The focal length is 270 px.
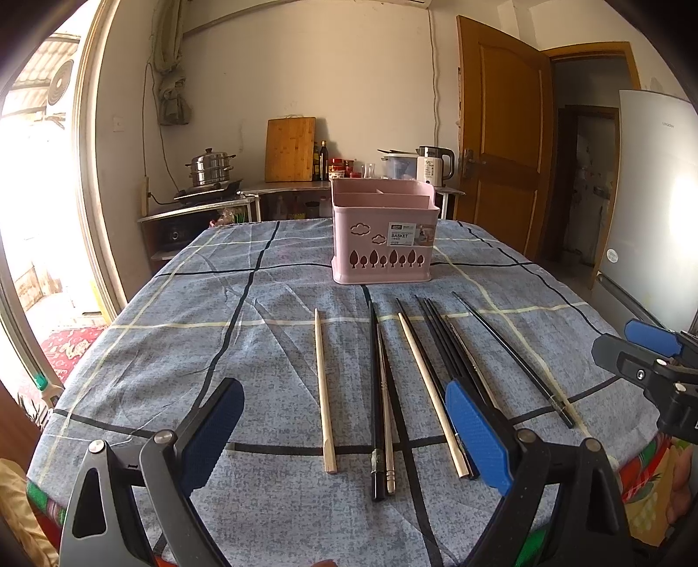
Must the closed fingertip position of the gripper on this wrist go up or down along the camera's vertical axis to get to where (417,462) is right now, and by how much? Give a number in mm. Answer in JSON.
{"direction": "down", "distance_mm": 74}

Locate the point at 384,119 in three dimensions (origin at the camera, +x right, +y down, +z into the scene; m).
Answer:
(0.257, -1.226, 1.445)

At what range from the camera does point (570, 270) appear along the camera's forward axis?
91.84 inches

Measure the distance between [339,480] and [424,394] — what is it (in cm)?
10.3

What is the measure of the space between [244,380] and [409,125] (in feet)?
6.098

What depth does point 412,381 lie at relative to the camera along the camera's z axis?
0.224 metres

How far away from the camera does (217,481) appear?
5.35 inches

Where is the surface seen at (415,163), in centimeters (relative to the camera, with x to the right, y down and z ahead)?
(40.9, -82.8, 137.6)

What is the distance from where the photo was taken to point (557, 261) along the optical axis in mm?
2548

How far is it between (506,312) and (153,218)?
5.338 feet

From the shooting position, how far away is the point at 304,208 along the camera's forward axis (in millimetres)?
1605

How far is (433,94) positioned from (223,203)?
1.547 metres

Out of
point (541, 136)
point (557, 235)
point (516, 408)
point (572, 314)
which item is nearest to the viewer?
point (516, 408)

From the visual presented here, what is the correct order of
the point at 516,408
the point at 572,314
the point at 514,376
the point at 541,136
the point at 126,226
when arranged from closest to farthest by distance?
the point at 516,408 → the point at 514,376 → the point at 572,314 → the point at 126,226 → the point at 541,136

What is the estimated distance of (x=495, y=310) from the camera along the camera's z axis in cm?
31.9

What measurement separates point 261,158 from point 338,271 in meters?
1.559

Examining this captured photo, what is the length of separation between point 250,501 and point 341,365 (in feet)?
0.475

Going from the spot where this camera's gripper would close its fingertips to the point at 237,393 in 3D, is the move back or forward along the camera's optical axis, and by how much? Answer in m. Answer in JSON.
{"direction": "back", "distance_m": 0.026}

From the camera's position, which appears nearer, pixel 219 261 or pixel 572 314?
pixel 572 314

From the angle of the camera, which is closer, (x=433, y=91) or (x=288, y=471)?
(x=288, y=471)

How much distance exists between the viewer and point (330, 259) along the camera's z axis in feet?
1.499

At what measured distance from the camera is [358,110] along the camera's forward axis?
55.33 inches

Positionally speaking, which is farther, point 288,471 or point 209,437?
point 288,471

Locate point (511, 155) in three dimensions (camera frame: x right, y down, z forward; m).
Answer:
(1.043, -0.948, 1.262)

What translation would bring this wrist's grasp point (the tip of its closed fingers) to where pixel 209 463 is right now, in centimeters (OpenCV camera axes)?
(-4.6, 1.9, -6.0)

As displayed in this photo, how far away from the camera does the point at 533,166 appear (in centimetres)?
129.5

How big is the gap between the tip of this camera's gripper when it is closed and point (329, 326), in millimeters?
162
